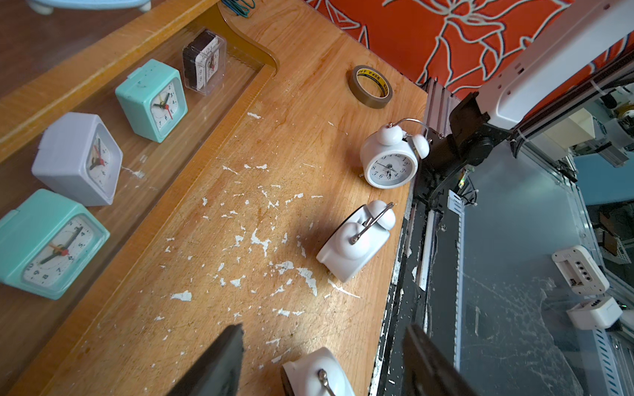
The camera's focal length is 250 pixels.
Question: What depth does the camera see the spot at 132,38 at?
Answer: The depth is 17.3 cm.

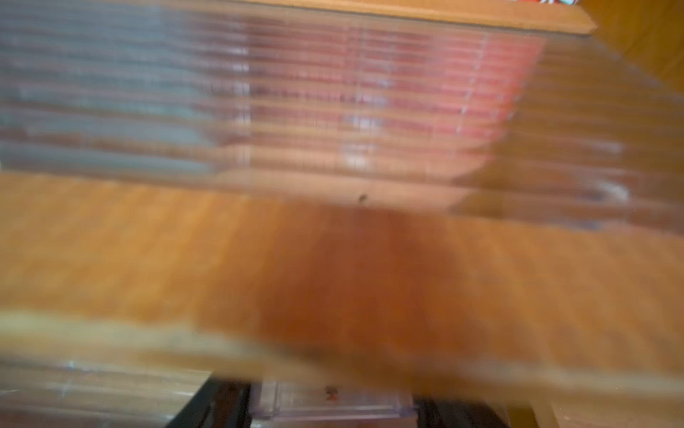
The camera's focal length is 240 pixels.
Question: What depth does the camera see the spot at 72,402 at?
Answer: The depth is 14.0 cm.

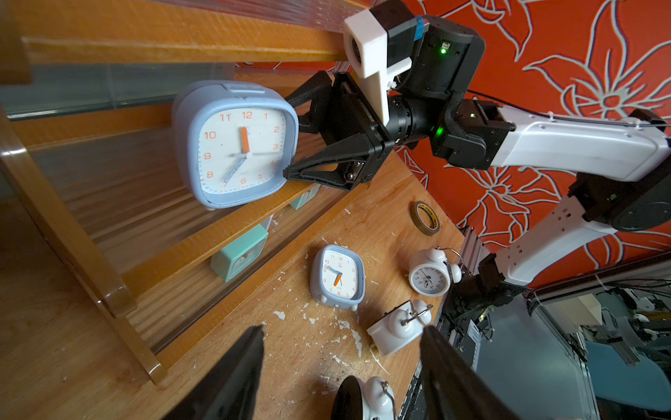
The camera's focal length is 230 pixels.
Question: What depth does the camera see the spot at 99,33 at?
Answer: The depth is 7.6 cm.

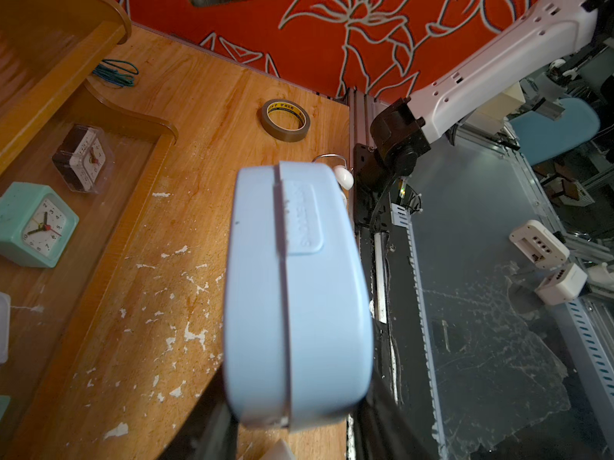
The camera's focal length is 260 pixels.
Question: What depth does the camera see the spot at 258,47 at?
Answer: The depth is 62.0 cm.

